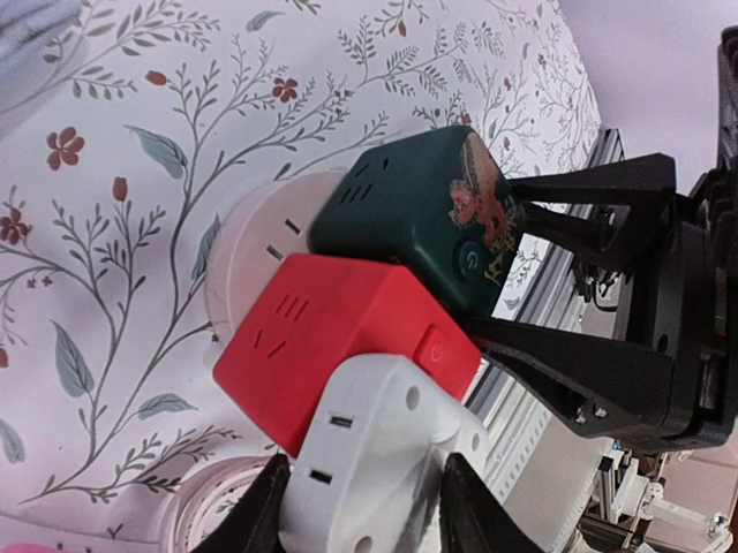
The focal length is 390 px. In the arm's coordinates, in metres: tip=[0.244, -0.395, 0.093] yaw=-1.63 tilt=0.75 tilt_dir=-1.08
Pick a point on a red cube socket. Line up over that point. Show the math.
Red cube socket: pixel (326, 310)
Where the gripper would land: (366, 474)
Gap right in the picture ≈ 0.003 m
Gap up in the picture ≈ 0.041 m
Picture right, in the arm's axes = (cos(yaw), sin(yaw)) = (cos(-1.63), sin(-1.63)) = (-0.059, -0.998)
Picture up, in the arm's axes = (-sin(yaw), cos(yaw)) = (0.998, -0.059)
Move = gap right × picture right + gap up × picture up = 0.003 × (-0.059, -0.998) + 0.041 × (0.998, -0.059) = (0.041, -0.005) m
Target = tip + move = (0.244, -0.395) + (0.041, -0.005) = (0.285, -0.400) m
Distance to move = √(0.041² + (-0.005)²) = 0.041 m
Lined up to begin with (within 0.02 m)? 0.041 ≥ 0.02, so no
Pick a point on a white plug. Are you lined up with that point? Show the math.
White plug: pixel (385, 431)
Where the gripper would land: (366, 474)
Gap right in the picture ≈ -0.006 m (measured parallel to the ground, though from here the point appears right of the landing spot)
Gap up in the picture ≈ 0.021 m
Picture right, in the arm's axes = (cos(yaw), sin(yaw)) = (cos(-1.63), sin(-1.63)) = (-0.059, -0.998)
Picture up, in the arm's axes = (-sin(yaw), cos(yaw)) = (0.998, -0.059)
Move = gap right × picture right + gap up × picture up = -0.006 × (-0.059, -0.998) + 0.021 × (0.998, -0.059) = (0.021, 0.005) m
Target = tip + move = (0.244, -0.395) + (0.021, 0.005) = (0.265, -0.390) m
Distance to move = √(0.021² + 0.005²) = 0.022 m
Lined up (within 0.02 m)? 0.022 ≥ 0.02, so no
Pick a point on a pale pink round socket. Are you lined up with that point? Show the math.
Pale pink round socket: pixel (265, 229)
Where the gripper would land: (366, 474)
Gap right in the picture ≈ 0.005 m (measured parallel to the ground, though from here the point appears left of the landing spot)
Gap up in the picture ≈ 0.064 m
Picture right, in the arm's axes = (cos(yaw), sin(yaw)) = (cos(-1.63), sin(-1.63)) = (-0.059, -0.998)
Picture up, in the arm's axes = (-sin(yaw), cos(yaw)) = (0.998, -0.059)
Move = gap right × picture right + gap up × picture up = 0.005 × (-0.059, -0.998) + 0.064 × (0.998, -0.059) = (0.064, -0.009) m
Target = tip + move = (0.244, -0.395) + (0.064, -0.009) = (0.308, -0.404) m
Distance to move = √(0.064² + (-0.009)²) = 0.065 m
Lined up (within 0.02 m)? 0.065 ≥ 0.02, so no
